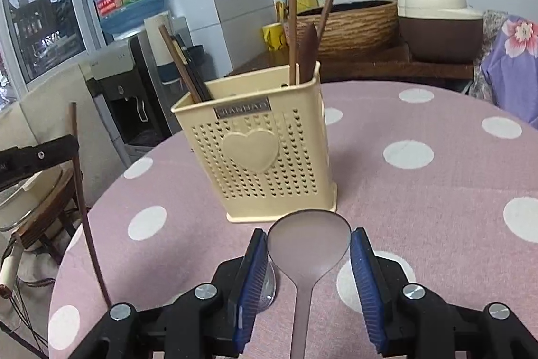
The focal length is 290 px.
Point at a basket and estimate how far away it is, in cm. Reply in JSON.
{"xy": [261, 160], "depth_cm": 28.1}
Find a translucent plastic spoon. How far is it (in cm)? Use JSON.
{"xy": [309, 250], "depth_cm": 12.2}
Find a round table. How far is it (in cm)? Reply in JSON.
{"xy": [475, 198], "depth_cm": 29.2}
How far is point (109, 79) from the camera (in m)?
0.85
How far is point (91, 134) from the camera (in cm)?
92.0
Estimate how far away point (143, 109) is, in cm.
90.9
